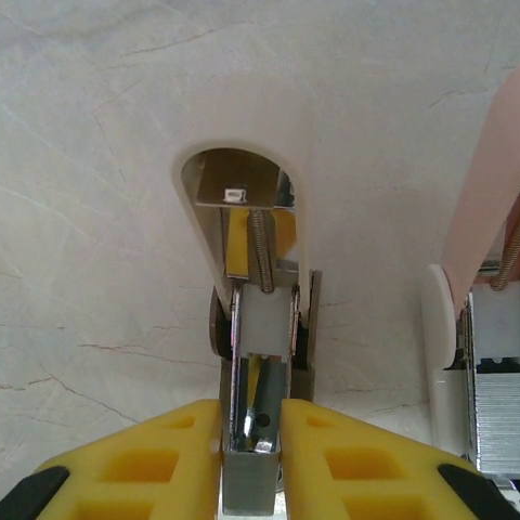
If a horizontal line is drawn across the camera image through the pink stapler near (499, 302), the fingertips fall below it.
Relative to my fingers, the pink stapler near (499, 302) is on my right.
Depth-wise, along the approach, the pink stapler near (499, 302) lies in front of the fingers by 1.7cm.
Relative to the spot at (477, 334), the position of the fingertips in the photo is lower.
